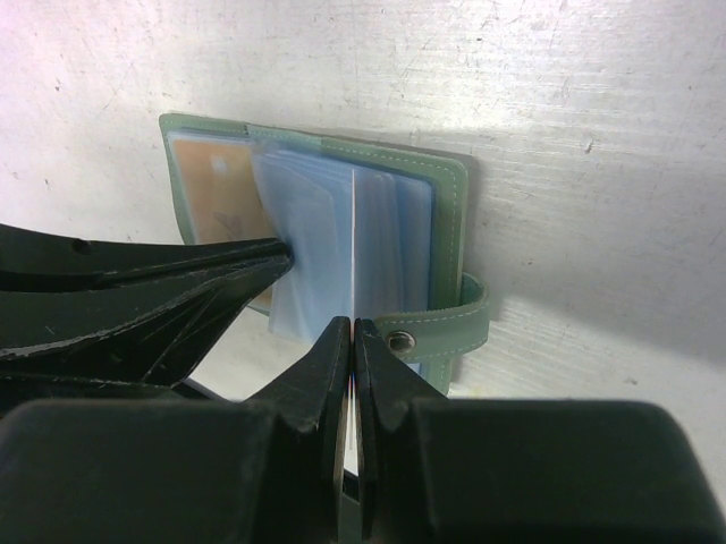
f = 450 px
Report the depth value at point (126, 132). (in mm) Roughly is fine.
approx. 243 millimeters
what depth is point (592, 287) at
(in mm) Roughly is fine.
approx. 140 millimeters
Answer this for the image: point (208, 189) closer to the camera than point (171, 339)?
no
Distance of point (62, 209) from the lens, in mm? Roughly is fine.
approx. 337 millimeters
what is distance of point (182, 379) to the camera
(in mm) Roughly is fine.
approx. 200 millimeters
